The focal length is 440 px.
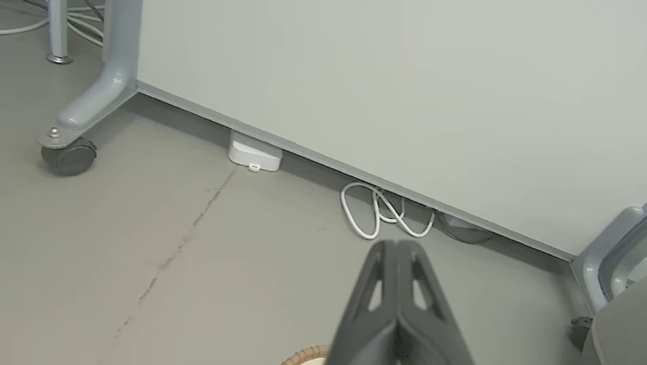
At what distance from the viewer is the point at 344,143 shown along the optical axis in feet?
2.599

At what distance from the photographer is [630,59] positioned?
1.981ft

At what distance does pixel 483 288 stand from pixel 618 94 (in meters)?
0.414

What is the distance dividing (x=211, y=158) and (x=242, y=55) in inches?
7.71

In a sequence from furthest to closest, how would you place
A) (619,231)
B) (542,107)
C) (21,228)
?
(619,231) > (542,107) > (21,228)

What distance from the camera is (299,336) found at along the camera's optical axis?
0.601 meters

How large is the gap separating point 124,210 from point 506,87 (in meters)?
0.605

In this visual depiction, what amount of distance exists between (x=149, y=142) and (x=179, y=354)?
1.323ft

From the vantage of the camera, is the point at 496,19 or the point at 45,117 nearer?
the point at 496,19

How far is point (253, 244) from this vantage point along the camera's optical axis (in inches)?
27.71

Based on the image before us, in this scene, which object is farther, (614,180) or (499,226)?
(499,226)

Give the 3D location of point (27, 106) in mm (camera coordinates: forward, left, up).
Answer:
(791, 465, 118)

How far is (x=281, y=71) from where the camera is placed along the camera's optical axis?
74.0 cm

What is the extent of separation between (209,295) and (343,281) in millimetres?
202

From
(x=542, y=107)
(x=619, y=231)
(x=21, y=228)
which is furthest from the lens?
(x=619, y=231)

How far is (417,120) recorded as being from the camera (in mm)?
738

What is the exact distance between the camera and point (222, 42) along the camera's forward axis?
2.410ft

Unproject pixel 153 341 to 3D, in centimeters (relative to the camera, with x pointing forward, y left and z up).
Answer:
(54.2, 19.9, -18.9)

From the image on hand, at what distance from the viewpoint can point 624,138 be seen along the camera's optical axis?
2.206ft

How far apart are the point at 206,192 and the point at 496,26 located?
20.60 inches

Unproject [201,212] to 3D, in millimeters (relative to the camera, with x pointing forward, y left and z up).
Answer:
(724, 186, -48)

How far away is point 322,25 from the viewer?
68.4cm

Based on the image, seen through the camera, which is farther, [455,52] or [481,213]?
[481,213]
